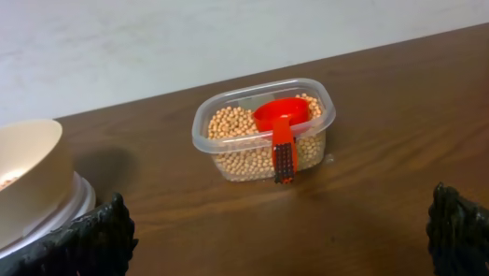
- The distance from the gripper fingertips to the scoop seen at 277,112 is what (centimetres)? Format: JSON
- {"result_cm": 27.4}
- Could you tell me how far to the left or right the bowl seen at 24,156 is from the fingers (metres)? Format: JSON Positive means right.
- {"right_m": -0.303}
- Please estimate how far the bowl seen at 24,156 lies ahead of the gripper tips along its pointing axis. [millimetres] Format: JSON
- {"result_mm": 235}
